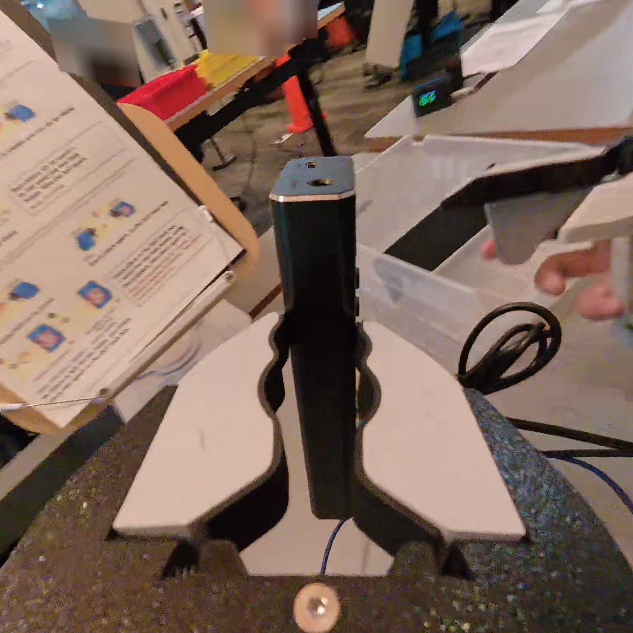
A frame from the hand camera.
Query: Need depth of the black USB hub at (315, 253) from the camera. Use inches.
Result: About 4.5 inches from the camera.
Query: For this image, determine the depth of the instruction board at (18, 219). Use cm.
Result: Close to 39.4 centimeters.
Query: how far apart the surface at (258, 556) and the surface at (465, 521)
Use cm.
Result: About 31.9 centimeters, straight-line.
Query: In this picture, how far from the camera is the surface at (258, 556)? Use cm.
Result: 31.3 centimeters, roughly.
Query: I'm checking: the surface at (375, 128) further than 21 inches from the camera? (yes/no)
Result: yes
